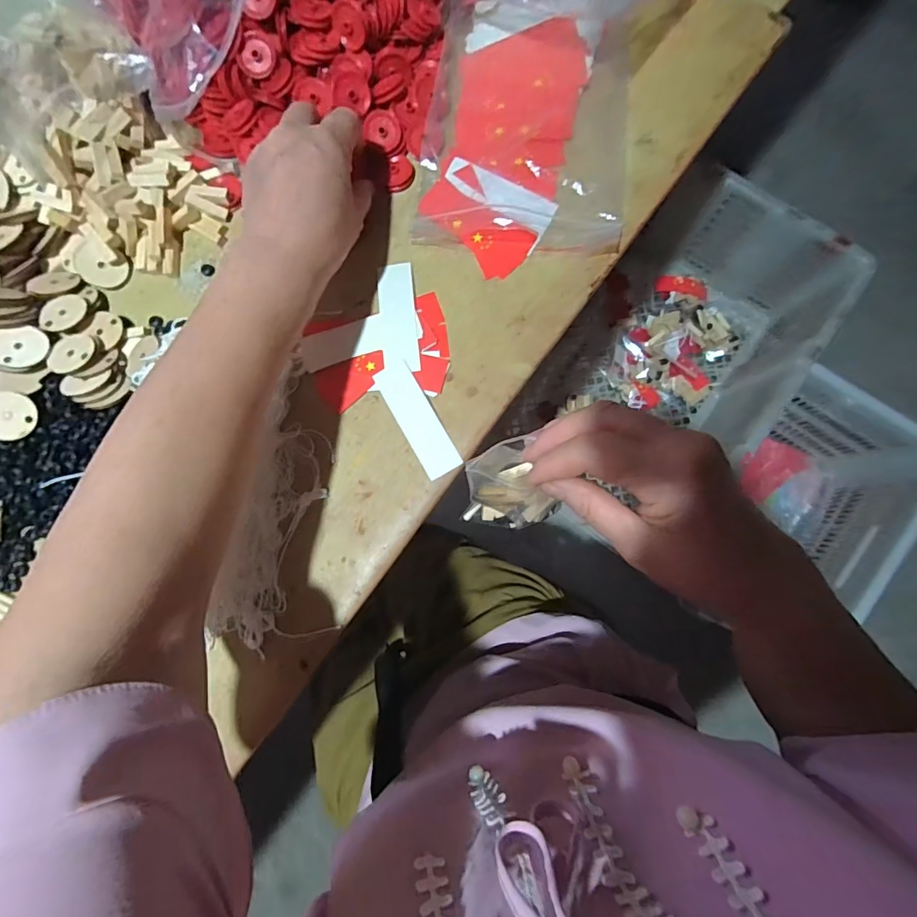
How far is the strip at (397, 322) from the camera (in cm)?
35.0
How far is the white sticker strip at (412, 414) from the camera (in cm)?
34.0
